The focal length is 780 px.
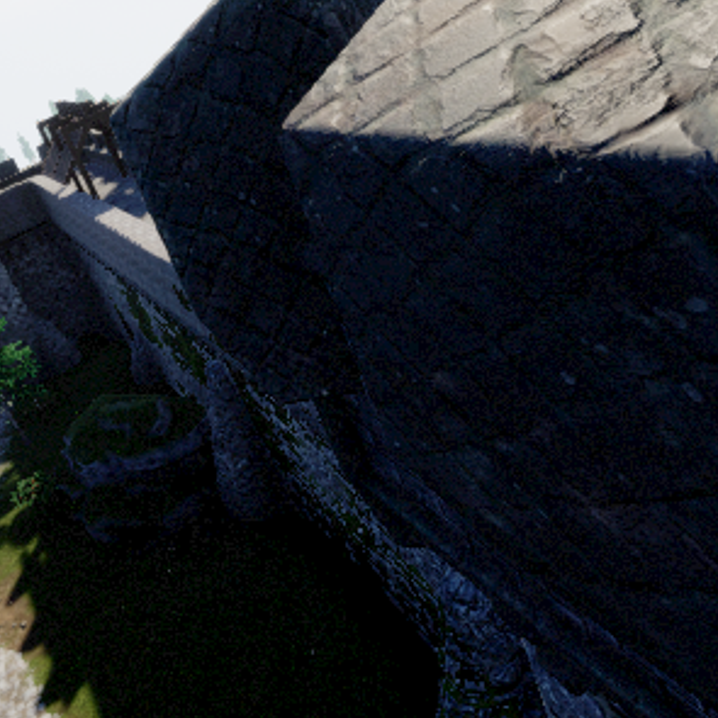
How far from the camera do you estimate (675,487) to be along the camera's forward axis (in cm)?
150

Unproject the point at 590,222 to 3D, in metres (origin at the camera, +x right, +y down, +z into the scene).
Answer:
(0.37, -0.23, 1.29)

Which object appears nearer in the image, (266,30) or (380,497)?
(266,30)

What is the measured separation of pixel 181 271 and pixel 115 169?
4033 centimetres

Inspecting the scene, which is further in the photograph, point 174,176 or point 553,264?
point 174,176

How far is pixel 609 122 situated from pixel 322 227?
1.06m

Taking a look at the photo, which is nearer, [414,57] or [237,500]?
[414,57]

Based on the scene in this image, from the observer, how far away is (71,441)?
31718 mm

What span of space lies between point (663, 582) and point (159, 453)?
93.2ft

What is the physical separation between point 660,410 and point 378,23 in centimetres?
131

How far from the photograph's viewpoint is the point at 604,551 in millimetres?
1844

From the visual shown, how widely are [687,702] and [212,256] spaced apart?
273 cm

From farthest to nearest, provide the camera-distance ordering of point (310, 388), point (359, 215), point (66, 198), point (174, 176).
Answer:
point (66, 198) → point (310, 388) → point (174, 176) → point (359, 215)

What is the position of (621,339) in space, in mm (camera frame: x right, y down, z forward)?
(441, -40, 1389)

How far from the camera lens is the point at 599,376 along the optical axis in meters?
1.50

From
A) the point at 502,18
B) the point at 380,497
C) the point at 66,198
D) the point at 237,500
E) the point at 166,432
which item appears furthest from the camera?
the point at 66,198

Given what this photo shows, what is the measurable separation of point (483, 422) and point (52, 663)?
26.8 m

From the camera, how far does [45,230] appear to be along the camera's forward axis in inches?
1739

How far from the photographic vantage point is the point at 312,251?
11.9ft

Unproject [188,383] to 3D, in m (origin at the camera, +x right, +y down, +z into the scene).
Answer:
(-7.59, 0.98, 33.86)

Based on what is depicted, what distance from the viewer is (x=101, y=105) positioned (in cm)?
3428

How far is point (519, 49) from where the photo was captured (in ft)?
5.05

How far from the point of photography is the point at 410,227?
178 centimetres
